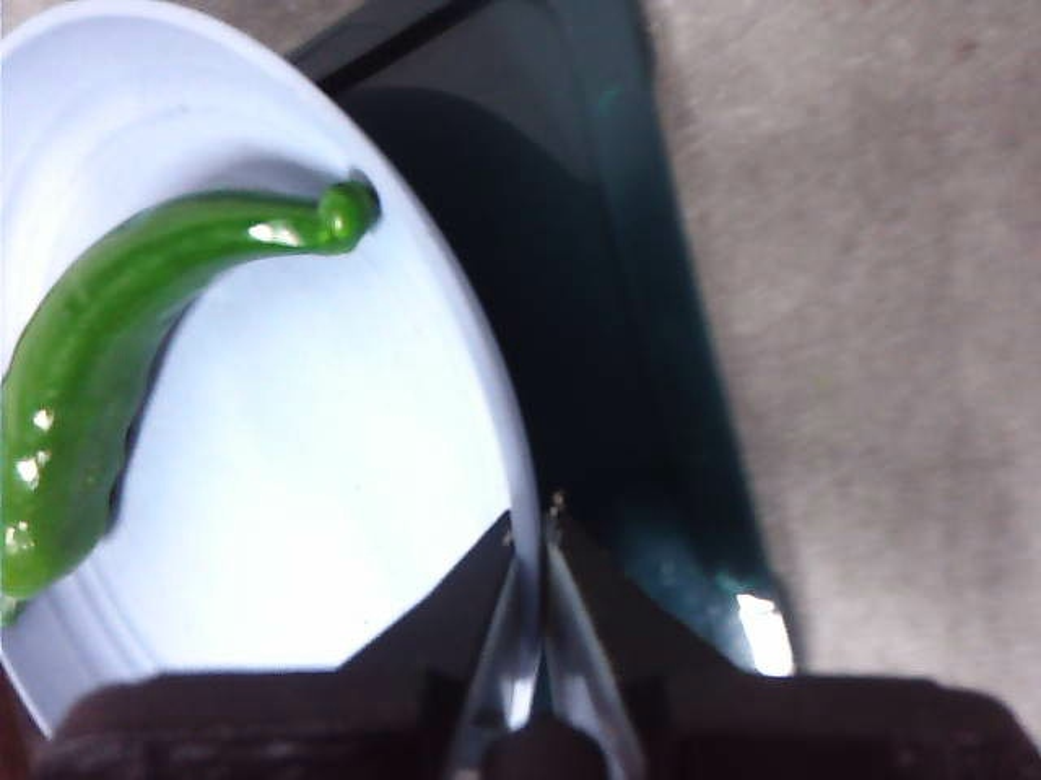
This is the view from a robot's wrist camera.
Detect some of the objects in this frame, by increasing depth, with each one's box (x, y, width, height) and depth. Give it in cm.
dark green tray: [294, 0, 485, 666], 14.4 cm
green chili pepper: [0, 180, 379, 442], 17.6 cm

